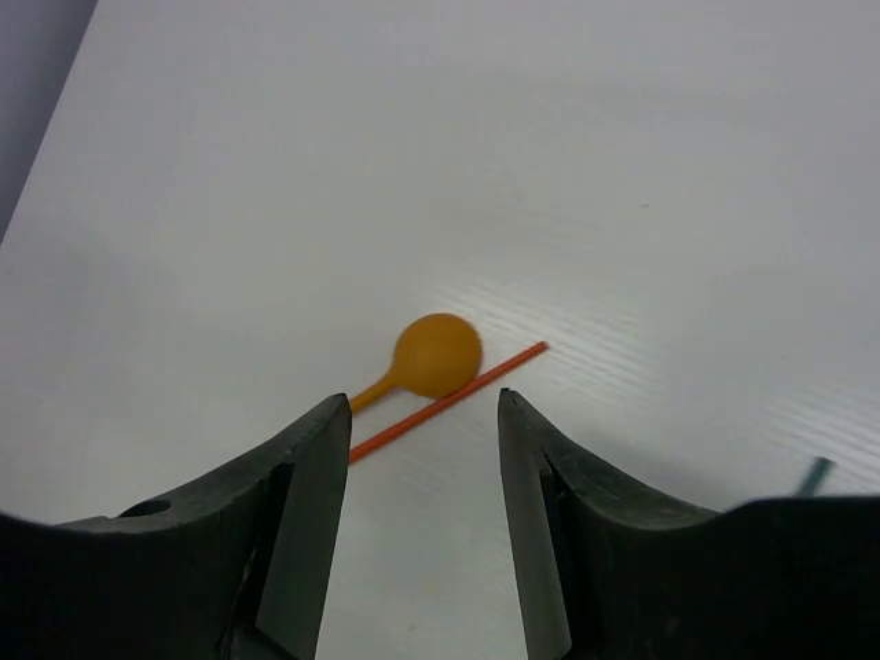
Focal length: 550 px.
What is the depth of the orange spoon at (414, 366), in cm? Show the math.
Physical size ≈ 3.3 cm
Endpoints: (407, 328), (419, 393)
Size in pixels = √((419 − 407)² + (393 − 328)²) = 66 px
Depth = focal length × physical size / size in pixels = 550 × 3.3 / 66 = 27.5 cm
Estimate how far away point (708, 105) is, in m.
0.243
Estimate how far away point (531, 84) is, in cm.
27.7
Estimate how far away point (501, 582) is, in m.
0.245
